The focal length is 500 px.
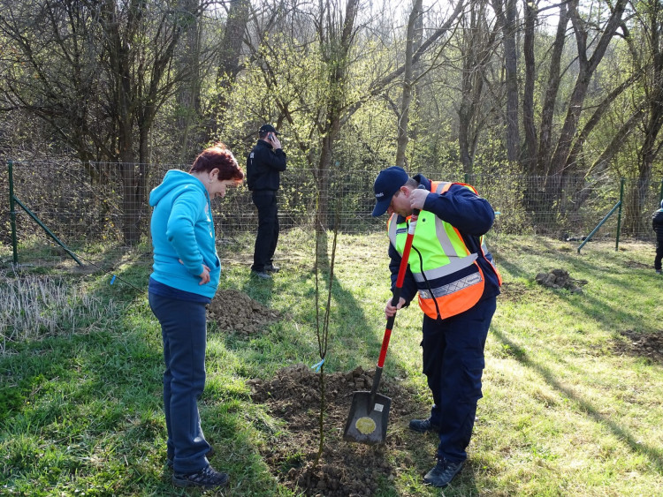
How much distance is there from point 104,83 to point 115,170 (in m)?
1.60

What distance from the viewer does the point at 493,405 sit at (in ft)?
13.1

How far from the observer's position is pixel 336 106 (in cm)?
1086

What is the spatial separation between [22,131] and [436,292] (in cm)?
932

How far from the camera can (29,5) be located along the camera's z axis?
7.67 m

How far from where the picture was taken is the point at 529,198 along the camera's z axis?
12.5 meters

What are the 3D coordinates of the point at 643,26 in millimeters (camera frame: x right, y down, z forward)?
(8577, -6108, 13680)

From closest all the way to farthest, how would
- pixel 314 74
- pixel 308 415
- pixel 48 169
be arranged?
pixel 308 415 < pixel 48 169 < pixel 314 74

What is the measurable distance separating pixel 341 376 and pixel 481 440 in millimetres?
1229

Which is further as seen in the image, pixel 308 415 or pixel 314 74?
pixel 314 74

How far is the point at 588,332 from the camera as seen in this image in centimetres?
603

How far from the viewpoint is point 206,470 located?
2.83m

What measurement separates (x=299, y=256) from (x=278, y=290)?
234cm

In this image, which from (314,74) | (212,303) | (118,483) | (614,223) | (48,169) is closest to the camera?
(118,483)

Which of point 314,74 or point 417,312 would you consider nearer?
point 417,312

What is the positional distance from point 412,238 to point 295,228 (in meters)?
7.56

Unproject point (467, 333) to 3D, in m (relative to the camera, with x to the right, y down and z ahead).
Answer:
(0.80, 0.50, 2.92)

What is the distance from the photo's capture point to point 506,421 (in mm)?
3770

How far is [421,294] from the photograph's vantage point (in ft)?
10.2

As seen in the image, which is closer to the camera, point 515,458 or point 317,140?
point 515,458

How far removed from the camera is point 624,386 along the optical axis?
4.53 meters

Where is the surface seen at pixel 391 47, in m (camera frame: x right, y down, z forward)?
(1.69, -5.70, 14.05)

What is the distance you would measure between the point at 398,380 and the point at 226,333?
1.85 metres
